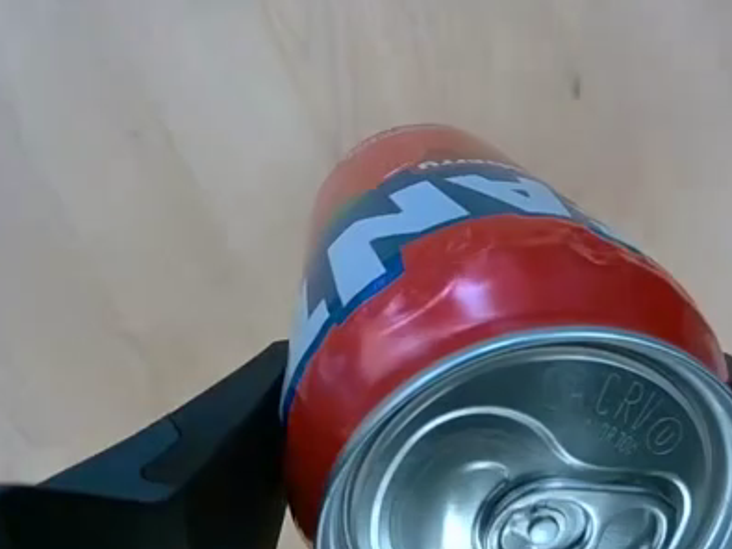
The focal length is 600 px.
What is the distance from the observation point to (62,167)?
0.226 m

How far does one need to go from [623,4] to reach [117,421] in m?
0.245

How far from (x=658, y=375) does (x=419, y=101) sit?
162mm

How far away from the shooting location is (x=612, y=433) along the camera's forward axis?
6.9cm

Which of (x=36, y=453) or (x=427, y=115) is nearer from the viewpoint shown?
(x=427, y=115)

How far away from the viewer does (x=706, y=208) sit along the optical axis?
21.0 centimetres

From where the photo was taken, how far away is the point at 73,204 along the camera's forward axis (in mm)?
228

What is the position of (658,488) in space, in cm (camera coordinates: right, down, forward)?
(3.6, 2.6, 7.1)

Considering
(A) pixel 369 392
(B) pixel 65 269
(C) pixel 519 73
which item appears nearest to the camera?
(A) pixel 369 392

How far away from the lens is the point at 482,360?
65 millimetres

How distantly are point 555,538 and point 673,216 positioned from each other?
0.568ft

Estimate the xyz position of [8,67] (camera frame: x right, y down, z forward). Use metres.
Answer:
(-0.126, -0.073, 0.220)

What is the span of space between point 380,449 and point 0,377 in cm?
22.9

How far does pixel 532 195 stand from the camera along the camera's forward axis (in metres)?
0.088

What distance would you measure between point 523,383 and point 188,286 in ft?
0.608

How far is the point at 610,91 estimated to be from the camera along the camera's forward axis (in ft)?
0.670

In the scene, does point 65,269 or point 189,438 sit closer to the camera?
point 189,438

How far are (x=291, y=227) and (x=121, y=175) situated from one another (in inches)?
2.55

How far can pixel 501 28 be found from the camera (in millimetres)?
203

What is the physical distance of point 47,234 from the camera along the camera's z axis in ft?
0.760

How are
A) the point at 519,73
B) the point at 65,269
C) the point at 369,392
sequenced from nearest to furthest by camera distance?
the point at 369,392 < the point at 519,73 < the point at 65,269

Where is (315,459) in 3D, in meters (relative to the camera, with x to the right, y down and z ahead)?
(-0.006, 0.022, 0.073)

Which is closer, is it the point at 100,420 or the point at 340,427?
the point at 340,427
